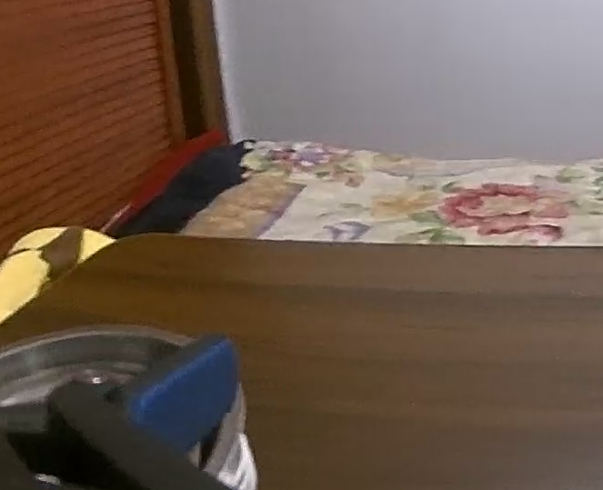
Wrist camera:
how far between the spot at <417, 465> and the spot at <71, 76>
Measure in metres. Use a full sentence. The real-world distance between the spot at <417, 465> and the spot at <71, 76> is approximately 1.09 m.
Is the spot at <303, 115> or the spot at <327, 228> the nearer one? Use a full sentence. Comparing the spot at <303, 115> with the spot at <327, 228>, the nearer to the camera is the spot at <327, 228>.
How long would a straight line from the spot at <555, 155> to the spot at <327, 228> be, in metres? Use a full sentence. The vector from the spot at <555, 155> to the spot at <327, 228> has a length of 1.22 m.
From where the camera stands, is the spot at <71, 76> or the spot at <545, 42> closer? Use a full sentence. Weighing the spot at <71, 76> against the spot at <545, 42> for camera distance, the nearer is the spot at <71, 76>.
Report the depth value at the spot at <417, 465>. Measure in metres. Use a full sentence. The depth of the spot at <417, 465> is 0.31 m.
what is distance between the spot at <545, 42> and the spot at <303, 115>
Measure in metres. Use a full sentence. The distance of the spot at <545, 42> from the spot at <303, 115> is about 0.93 m.
Nearer to camera: the spot at <276, 108>, or the spot at <555, 155>? Use a full sentence. Of the spot at <276, 108> and the spot at <555, 155>, the lower depth value goes to the spot at <555, 155>.
